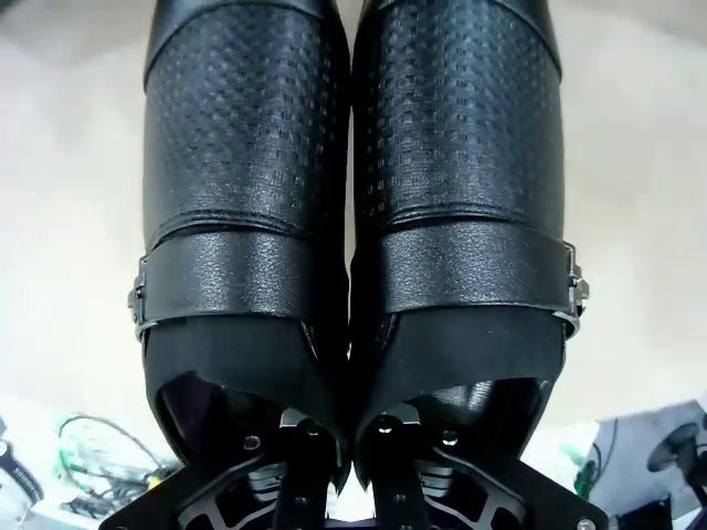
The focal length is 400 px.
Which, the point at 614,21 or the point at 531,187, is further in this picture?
the point at 614,21

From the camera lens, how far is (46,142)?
0.746 ft

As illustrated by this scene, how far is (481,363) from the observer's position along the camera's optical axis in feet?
0.315

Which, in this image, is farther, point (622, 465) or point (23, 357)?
point (622, 465)

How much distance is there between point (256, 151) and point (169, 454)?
23.83 inches

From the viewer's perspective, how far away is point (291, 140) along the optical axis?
4.18 inches

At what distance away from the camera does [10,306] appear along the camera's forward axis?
0.287 metres

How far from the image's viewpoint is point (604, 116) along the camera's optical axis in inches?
8.41

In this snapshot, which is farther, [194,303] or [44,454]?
[44,454]

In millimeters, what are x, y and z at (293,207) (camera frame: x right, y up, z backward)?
(-16, 17, -107)

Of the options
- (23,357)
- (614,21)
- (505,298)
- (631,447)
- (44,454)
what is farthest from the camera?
(631,447)

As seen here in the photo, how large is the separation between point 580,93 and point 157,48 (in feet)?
0.776

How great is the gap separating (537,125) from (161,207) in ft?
0.372

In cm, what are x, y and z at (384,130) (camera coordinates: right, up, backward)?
(0.9, 4.0, -10.9)

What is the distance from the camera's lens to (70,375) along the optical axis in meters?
0.315

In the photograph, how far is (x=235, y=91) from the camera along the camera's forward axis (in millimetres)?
101

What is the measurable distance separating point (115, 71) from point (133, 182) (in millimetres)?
79

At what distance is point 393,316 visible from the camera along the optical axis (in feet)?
0.339

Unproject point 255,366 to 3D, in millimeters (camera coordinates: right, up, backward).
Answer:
(-25, -24, -99)

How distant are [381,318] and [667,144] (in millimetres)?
269

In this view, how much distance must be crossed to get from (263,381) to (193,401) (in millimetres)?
35

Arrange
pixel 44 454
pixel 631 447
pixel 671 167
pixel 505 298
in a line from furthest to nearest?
pixel 631 447, pixel 44 454, pixel 671 167, pixel 505 298

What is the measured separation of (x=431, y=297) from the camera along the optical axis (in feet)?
0.323
